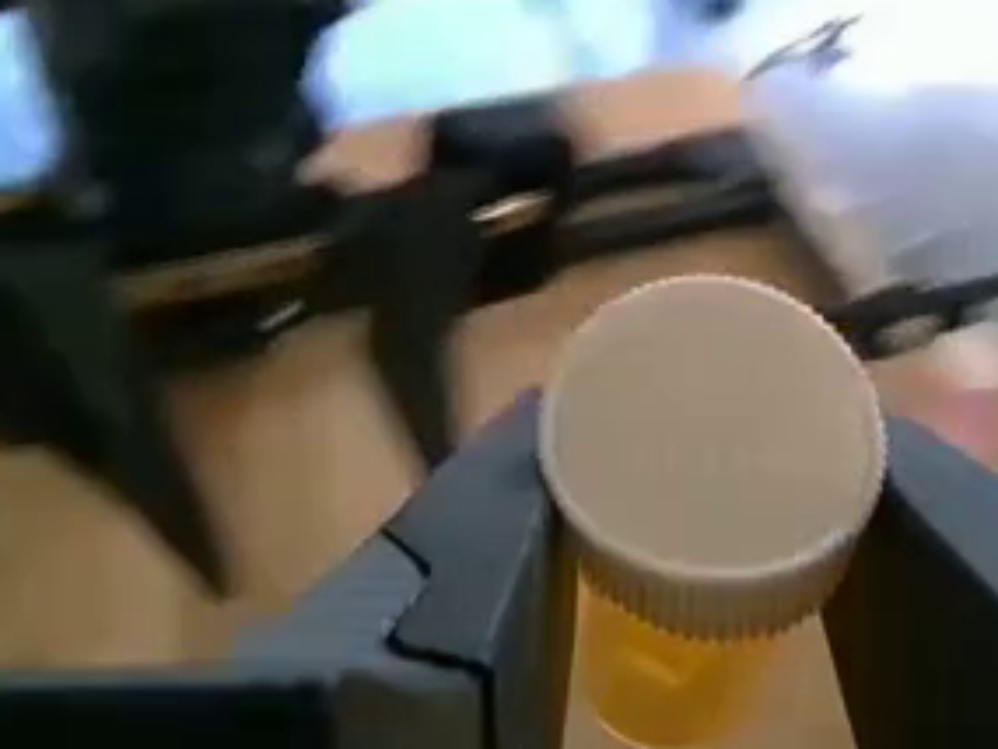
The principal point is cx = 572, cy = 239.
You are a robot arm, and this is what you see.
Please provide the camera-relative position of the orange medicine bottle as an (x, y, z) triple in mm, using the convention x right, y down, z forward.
[6, 29, 84]
